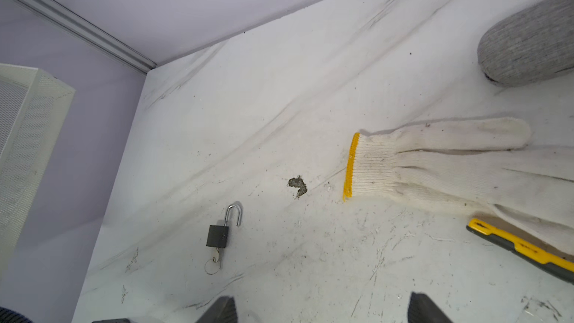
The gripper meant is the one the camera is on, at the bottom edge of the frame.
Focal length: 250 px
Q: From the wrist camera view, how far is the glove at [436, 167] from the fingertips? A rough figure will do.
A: about 18 centimetres
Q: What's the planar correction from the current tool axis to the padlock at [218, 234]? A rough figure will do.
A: left by 14 centimetres, down by 15 centimetres
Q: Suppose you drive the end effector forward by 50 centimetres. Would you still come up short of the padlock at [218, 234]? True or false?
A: false
